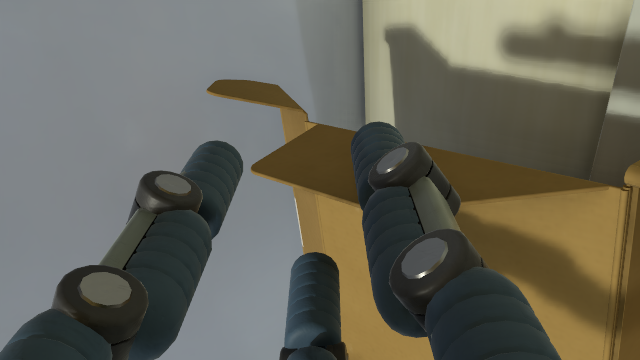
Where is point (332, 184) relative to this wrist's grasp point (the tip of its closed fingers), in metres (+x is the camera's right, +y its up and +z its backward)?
(0.009, 0.009, -0.023)

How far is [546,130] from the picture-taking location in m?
0.285

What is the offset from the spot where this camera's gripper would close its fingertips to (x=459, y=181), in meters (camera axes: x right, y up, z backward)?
(0.049, 0.010, -0.013)

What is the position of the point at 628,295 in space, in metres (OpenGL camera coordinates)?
(0.096, -0.036, -0.178)

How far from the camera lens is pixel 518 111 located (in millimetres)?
296

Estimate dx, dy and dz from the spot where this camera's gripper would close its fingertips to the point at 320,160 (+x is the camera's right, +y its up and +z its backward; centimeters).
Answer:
(0.6, 1.7, -4.3)

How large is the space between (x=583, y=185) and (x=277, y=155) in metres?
0.107

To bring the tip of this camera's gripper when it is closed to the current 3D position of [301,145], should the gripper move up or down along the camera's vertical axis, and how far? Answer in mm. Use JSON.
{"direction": "up", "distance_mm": 24}

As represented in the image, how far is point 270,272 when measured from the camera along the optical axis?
0.419m

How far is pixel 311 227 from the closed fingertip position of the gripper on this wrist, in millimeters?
130

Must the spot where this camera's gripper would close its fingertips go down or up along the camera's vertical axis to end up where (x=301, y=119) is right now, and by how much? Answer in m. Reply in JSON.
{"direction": "up", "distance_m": 0.038}

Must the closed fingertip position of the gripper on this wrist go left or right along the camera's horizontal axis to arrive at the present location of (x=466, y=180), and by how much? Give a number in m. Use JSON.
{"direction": "right", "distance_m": 0.051}

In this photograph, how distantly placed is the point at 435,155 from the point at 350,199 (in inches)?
1.60

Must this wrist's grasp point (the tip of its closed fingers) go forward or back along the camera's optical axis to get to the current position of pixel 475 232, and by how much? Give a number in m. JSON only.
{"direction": "forward", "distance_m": 0.040}

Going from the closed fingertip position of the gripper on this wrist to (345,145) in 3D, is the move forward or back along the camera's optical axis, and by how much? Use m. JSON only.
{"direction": "forward", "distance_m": 0.053}

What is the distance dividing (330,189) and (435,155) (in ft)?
0.135

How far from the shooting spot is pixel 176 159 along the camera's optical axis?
1.112ft

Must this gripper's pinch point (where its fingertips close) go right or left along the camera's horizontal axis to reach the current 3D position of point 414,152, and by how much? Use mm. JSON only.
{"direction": "right", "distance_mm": 26}

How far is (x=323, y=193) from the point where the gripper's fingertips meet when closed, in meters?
0.020

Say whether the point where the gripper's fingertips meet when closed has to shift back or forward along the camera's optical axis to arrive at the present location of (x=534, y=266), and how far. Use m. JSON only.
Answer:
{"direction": "forward", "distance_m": 0.028}
